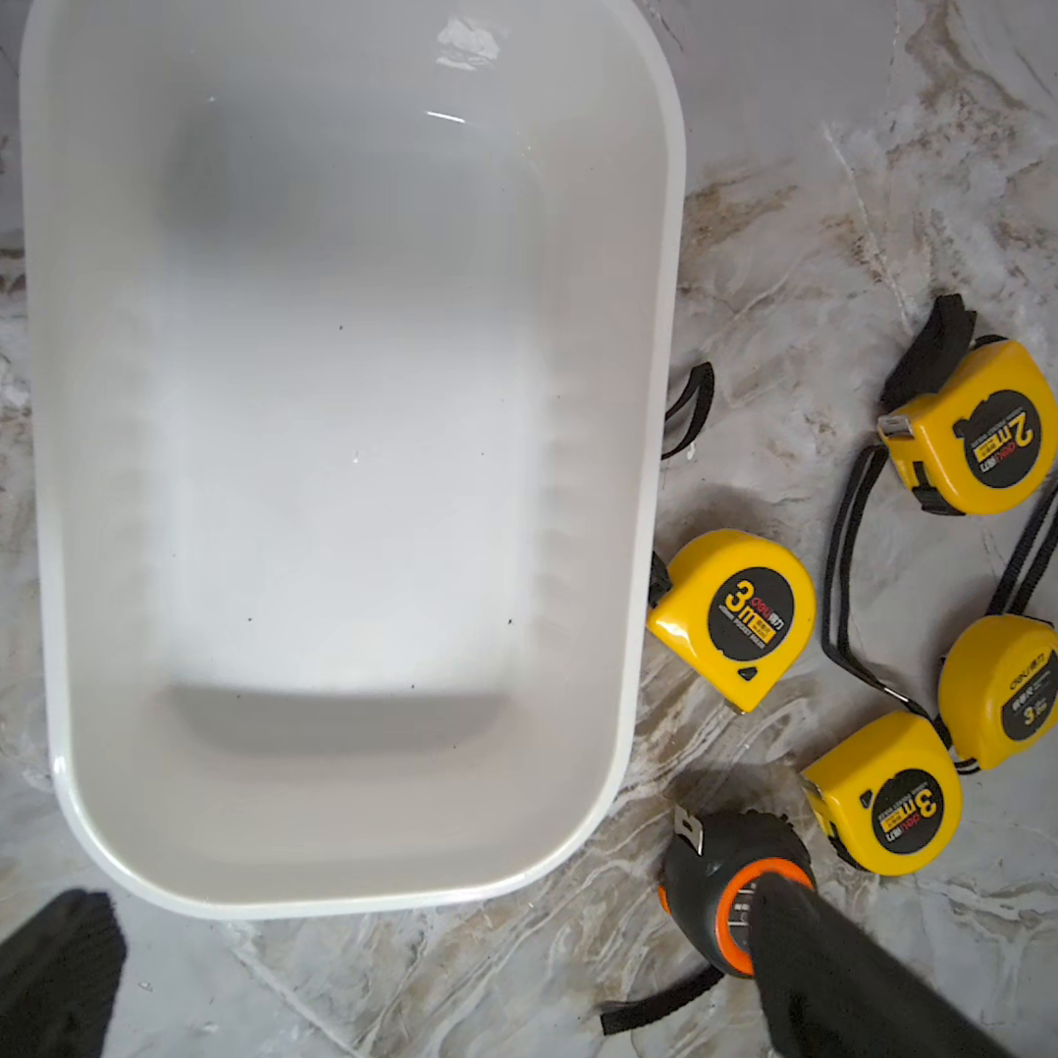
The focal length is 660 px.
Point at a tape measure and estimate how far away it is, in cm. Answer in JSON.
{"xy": [972, 415], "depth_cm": 25.3}
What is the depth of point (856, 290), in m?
0.263
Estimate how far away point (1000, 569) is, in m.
0.298
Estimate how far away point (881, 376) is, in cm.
27.1
